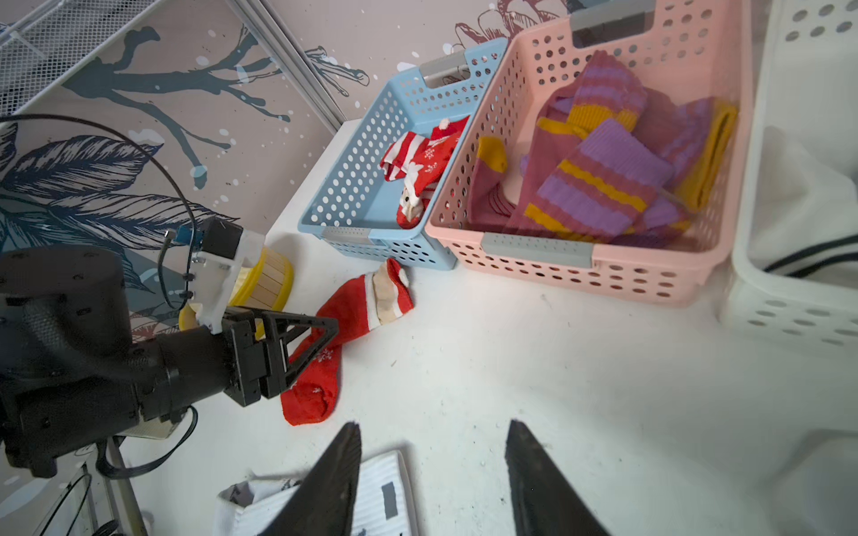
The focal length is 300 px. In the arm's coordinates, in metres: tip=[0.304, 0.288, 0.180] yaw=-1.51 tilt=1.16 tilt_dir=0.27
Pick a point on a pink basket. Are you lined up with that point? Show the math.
Pink basket: pixel (689, 58)
Spot straight below the gripper: (532, 479)
Offset right in the image ~ 0.233 m
Offset up in the image ~ 0.339 m
Image right, in the arm's axes = (cos(yaw), sin(yaw)) = (cos(-1.51), sin(-1.51)) = (0.061, -0.998)
Image up, in the arm's axes = (-sin(yaw), cos(yaw)) = (0.998, 0.061)
Move = offset right * image right + offset up * image up = 0.233 * (0.061, -0.998) + 0.339 * (0.998, 0.061) = (0.353, -0.212) m
Target = tip + move = (0.304, 0.288) + (0.353, -0.212) = (0.657, 0.076) m
Distance to move = sqrt(0.353**2 + (-0.212)**2) = 0.412 m
Lined up (within 0.02 m)? 0.412 >= 0.02, so no
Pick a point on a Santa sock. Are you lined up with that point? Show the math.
Santa sock: pixel (373, 298)
Spot straight below the gripper: (532, 479)
Offset right in the image ~ -0.155 m
Offset up in the image ~ 0.174 m
Image right, in the arm's axes = (cos(yaw), sin(yaw)) = (cos(-1.51), sin(-1.51)) = (0.061, -0.998)
Image up, in the arm's axes = (-sin(yaw), cos(yaw)) = (0.998, 0.061)
Move = offset right * image right + offset up * image up = -0.155 * (0.061, -0.998) + 0.174 * (0.998, 0.061) = (0.164, 0.165) m
Target = tip + move = (0.304, 0.288) + (0.164, 0.165) = (0.468, 0.453) m
Distance to move = sqrt(0.164**2 + 0.165**2) = 0.233 m
Lined up (within 0.02 m)? 0.233 >= 0.02, so no
